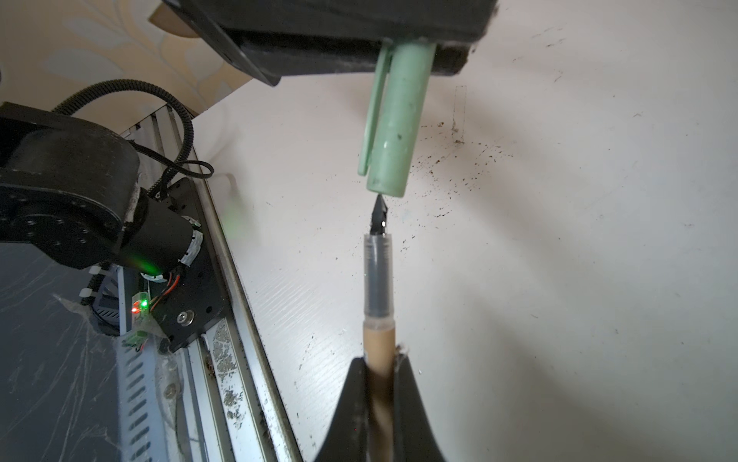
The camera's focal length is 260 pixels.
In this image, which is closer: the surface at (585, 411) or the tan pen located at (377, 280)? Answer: The tan pen located at (377, 280).
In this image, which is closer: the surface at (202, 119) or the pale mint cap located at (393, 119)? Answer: The pale mint cap located at (393, 119).
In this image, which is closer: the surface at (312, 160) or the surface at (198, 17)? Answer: The surface at (198, 17).
